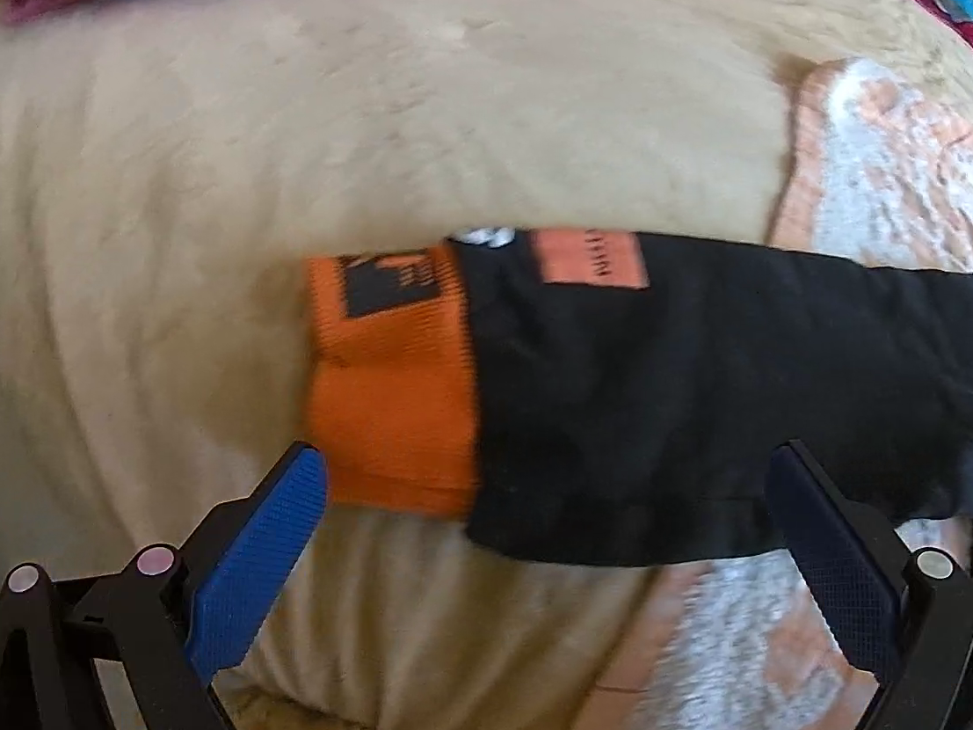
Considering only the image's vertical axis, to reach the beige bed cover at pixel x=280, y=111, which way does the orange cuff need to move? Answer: Up
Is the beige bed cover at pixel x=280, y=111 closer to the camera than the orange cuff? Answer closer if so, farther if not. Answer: Farther
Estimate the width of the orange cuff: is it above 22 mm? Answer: Yep
